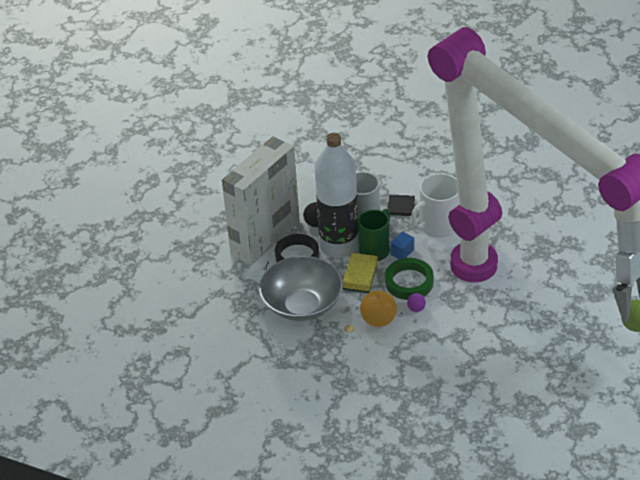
camera depth of the sponge seen at (360, 273) (m) ... 3.41
closest to lens, pixel (55, 436) or pixel (105, 138) ... pixel (55, 436)
the bowl seen at (301, 287) to pixel (634, 180) straight line (m) ... 0.82
lens-to-bowl seen at (301, 287) distance (m) ... 3.42
camera range to the block seen at (402, 245) (m) ... 3.45
estimated depth of the tile seen at (401, 204) (m) ... 3.59
